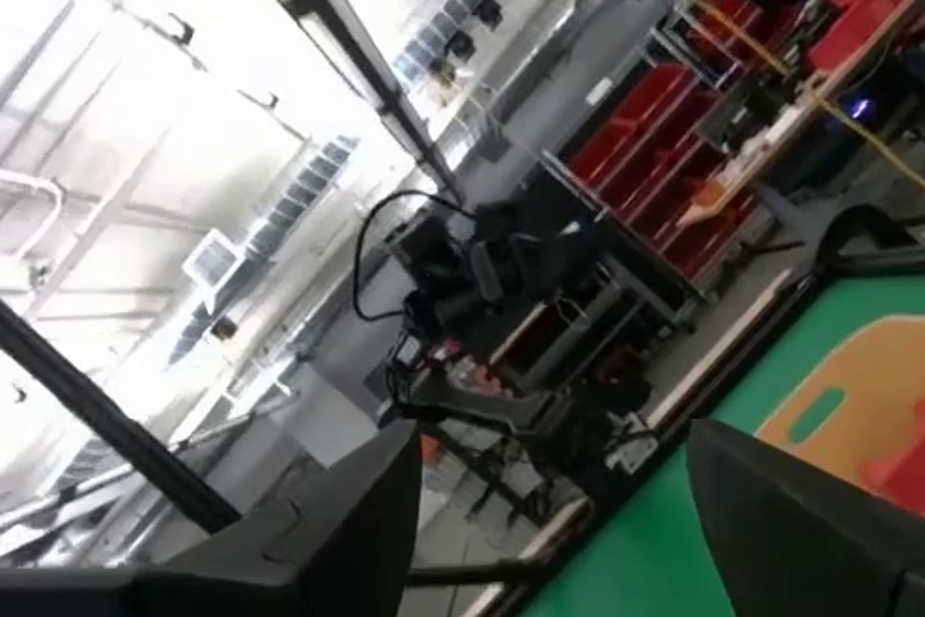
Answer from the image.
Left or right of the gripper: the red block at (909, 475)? Right
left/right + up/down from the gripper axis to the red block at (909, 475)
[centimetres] Right: 22.1 centimetres; down: 13.3 centimetres
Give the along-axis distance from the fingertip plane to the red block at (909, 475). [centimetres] 19.2 centimetres
